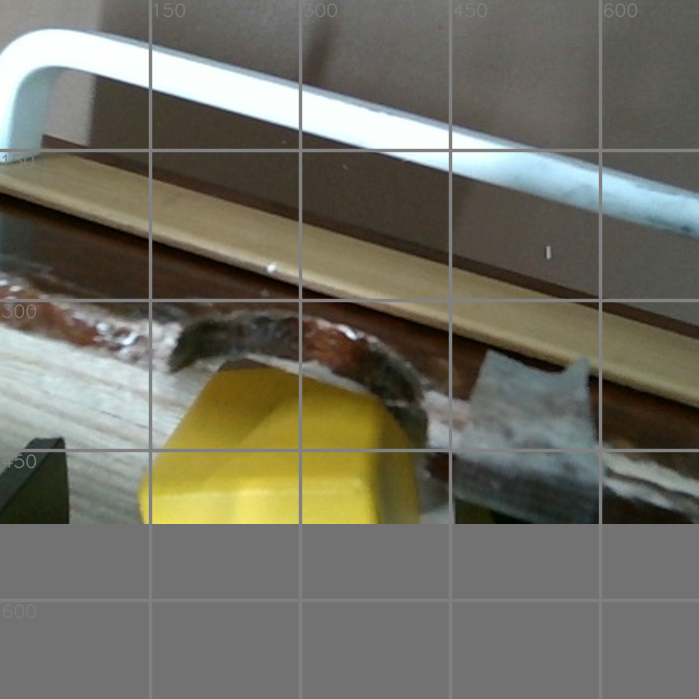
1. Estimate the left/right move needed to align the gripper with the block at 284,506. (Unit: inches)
Right: 0.2in
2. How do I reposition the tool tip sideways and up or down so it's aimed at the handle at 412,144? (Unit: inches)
Right: 1.1in and up: 3.0in
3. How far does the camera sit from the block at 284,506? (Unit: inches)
5.1in
